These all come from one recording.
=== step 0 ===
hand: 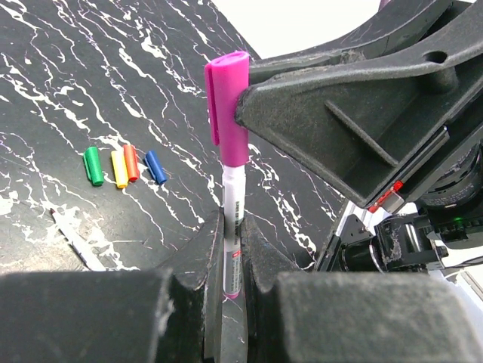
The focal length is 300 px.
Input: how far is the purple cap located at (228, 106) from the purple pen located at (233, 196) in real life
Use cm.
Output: That's roughly 4.1cm.
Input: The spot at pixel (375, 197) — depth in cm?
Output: I'd say 13.6cm.
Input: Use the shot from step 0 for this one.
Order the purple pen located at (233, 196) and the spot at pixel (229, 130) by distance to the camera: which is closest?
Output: The spot at pixel (229, 130) sits closer.
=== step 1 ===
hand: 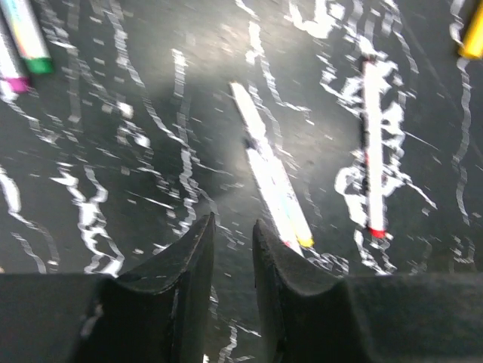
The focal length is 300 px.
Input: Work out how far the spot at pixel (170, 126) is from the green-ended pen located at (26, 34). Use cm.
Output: Somewhere around 9.0cm.
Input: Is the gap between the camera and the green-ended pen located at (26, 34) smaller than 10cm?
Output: No.
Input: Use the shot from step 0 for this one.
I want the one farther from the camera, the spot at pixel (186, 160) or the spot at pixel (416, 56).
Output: It's the spot at pixel (186, 160).
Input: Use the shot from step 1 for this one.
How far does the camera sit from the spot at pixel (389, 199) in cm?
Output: About 23.1cm.
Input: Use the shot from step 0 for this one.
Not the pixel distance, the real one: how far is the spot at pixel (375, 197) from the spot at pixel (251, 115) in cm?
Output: Approximately 7.7cm.
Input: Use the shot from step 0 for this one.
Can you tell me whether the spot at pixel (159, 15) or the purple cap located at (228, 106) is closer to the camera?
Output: The purple cap located at (228, 106), it seems.
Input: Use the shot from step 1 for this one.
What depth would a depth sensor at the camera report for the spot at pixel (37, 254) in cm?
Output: 20.7cm, roughly.
